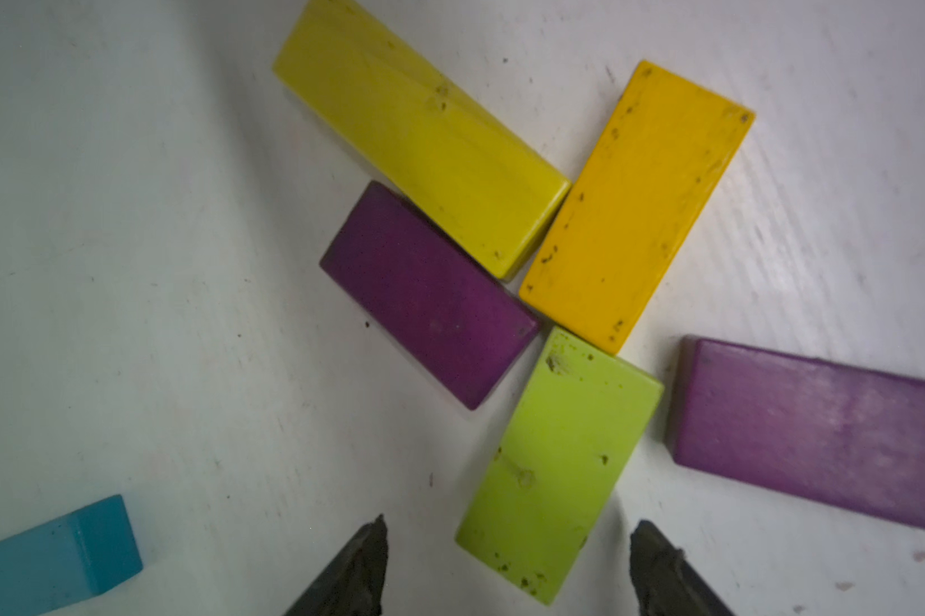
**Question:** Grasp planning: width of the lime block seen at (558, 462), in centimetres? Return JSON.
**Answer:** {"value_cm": 3.0}

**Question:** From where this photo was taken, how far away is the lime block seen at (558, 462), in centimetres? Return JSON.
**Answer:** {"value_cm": 9.7}

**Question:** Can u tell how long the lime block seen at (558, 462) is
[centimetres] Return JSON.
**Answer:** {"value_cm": 6.2}

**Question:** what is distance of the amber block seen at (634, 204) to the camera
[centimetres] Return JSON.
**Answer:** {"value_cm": 8.9}

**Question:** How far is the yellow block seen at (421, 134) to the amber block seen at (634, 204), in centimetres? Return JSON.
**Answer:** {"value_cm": 5.7}

